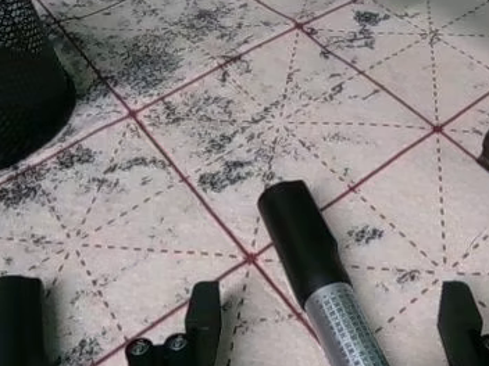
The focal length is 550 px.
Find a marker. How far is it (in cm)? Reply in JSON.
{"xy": [303, 240], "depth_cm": 18.7}
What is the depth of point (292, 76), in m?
0.27
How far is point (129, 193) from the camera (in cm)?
22.8
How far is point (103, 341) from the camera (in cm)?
18.4
